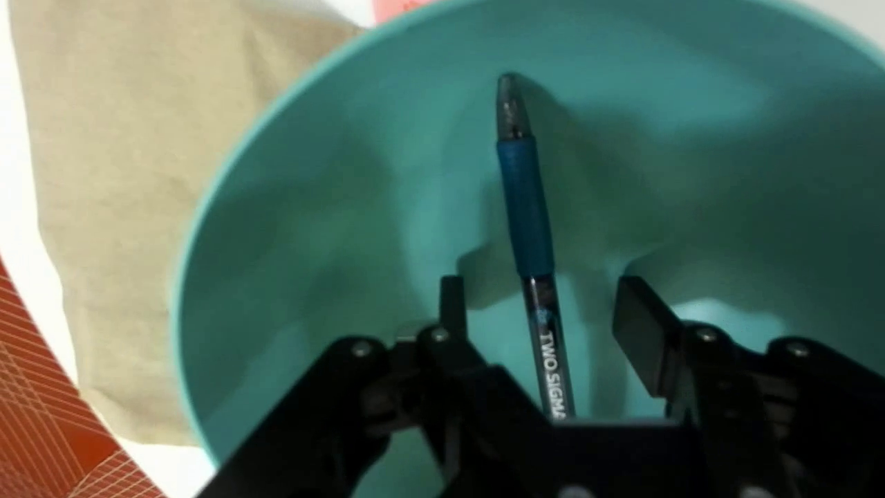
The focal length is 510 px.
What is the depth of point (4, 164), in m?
0.165
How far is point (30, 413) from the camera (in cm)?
57.1
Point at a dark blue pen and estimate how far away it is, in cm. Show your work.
Location: (517, 149)
Edges: (513, 250), (552, 244)
Size in the image = √((552 − 513)² + (250 − 244)²) = 39 px
Physical size ≈ 1.1 cm
Distance = focal length × physical size ÷ size in the image = 510 × 1.1 ÷ 39 = 14.4 cm
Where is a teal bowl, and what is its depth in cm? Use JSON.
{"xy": [705, 104], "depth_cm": 12.0}
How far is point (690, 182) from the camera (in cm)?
14.8
